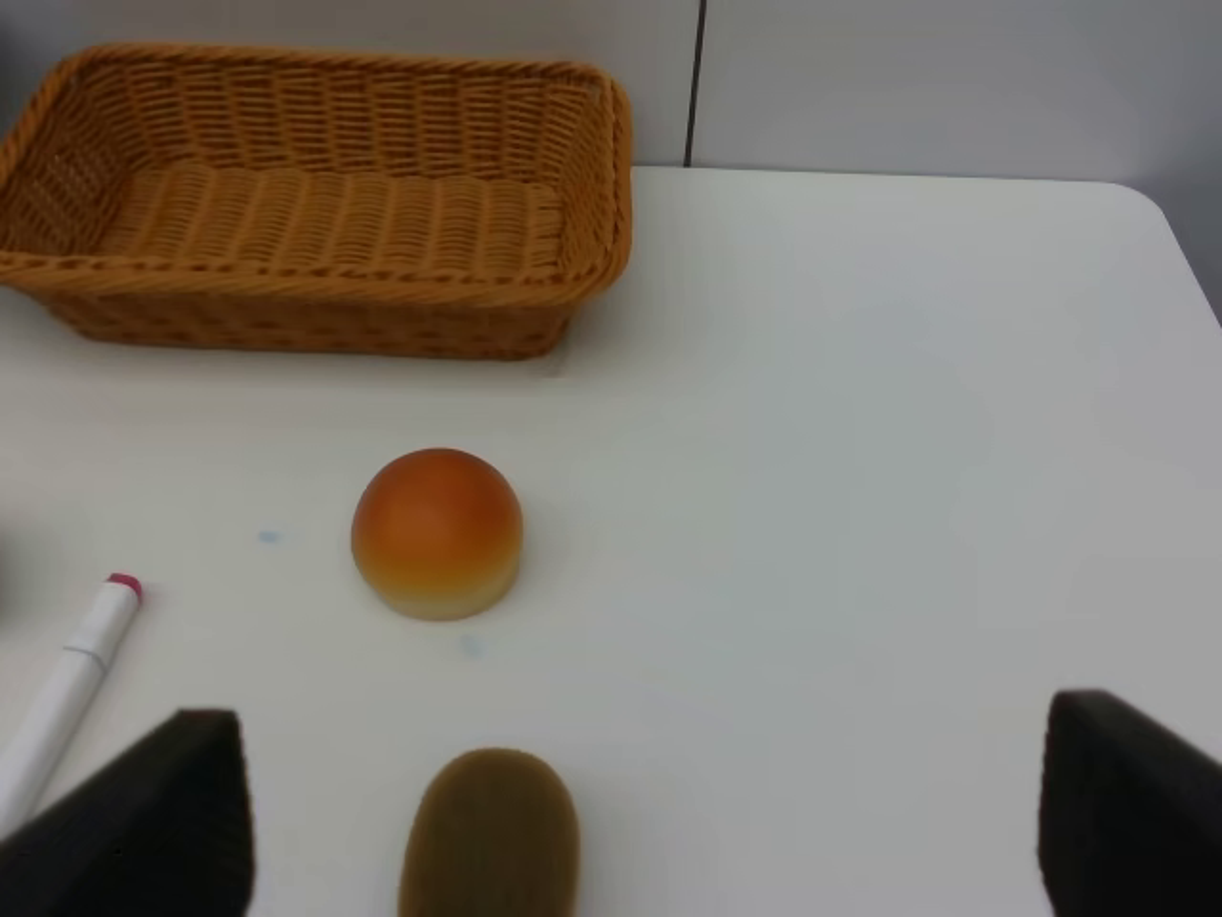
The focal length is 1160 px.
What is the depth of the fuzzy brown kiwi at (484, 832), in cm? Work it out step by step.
Actual size ≈ 5.0 cm
Edge pixels: (411, 832), (577, 832)
Size in the image = 577 - 411 = 166 px
Depth = focal length × actual size / size in the image = 1160 × 5.0 / 166 = 34.9 cm
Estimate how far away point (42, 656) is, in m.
0.433
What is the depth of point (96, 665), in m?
0.425
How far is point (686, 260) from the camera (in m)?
0.607
